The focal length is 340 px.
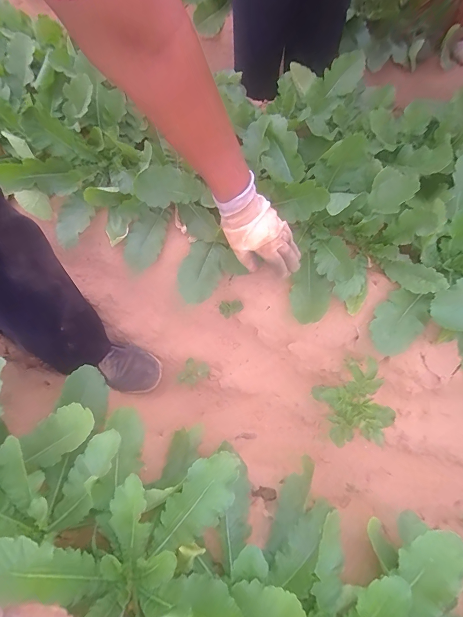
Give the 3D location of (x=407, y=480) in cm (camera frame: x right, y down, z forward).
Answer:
(35.0, 34.4, 67.5)

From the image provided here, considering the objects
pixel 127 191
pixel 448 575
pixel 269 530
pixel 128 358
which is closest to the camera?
pixel 448 575

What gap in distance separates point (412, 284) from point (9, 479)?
28.05 inches

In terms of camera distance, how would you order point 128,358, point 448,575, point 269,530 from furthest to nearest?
point 128,358
point 269,530
point 448,575

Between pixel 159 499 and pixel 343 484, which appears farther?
pixel 343 484

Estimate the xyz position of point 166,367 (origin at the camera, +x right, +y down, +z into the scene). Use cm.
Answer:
(-14.9, 13.6, 77.5)

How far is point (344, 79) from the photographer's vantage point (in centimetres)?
70.4

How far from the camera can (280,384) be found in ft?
2.398

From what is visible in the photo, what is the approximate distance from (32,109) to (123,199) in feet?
0.738

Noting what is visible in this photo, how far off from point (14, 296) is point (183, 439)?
1.195ft

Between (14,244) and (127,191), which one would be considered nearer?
(14,244)

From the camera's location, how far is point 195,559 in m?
0.495

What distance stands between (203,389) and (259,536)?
0.306 meters

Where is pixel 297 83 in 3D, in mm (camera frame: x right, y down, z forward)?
(143, -490, 737)

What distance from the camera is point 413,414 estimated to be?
0.669 m

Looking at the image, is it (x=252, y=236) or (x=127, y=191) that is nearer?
(x=252, y=236)

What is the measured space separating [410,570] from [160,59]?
666 millimetres

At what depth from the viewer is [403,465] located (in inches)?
26.76

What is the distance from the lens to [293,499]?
0.531 m

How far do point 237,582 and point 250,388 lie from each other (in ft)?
1.179

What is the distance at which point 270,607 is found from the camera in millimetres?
398

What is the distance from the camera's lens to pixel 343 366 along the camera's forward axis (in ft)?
2.118

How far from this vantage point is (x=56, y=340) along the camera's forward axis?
0.657 metres
